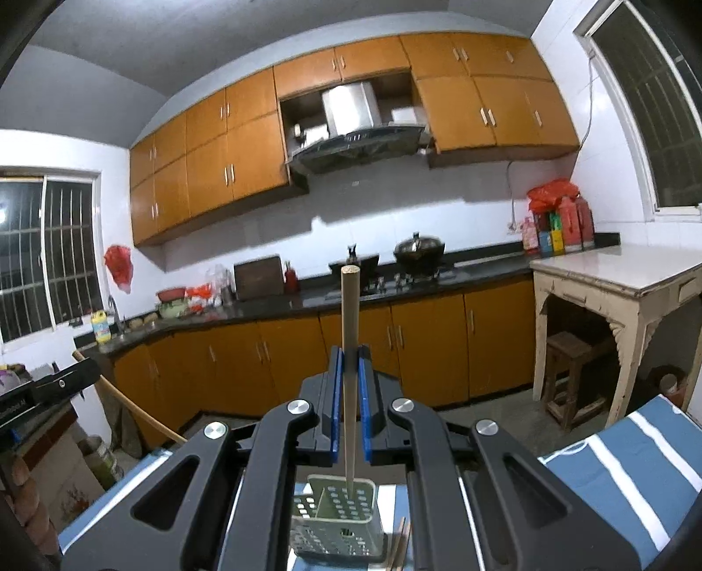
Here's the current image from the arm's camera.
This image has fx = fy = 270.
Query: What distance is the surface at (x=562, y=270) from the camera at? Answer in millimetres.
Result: The depth is 848 millimetres.
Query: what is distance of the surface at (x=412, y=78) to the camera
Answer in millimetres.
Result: That's 1367 millimetres.
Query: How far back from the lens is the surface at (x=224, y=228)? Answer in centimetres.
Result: 206.0 centimetres from the camera.
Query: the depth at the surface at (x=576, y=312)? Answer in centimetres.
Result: Approximately 112.8 centimetres.
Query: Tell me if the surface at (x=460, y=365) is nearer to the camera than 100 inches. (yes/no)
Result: Yes
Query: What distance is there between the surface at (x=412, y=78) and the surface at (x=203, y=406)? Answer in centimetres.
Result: Looks like 276.4 centimetres.
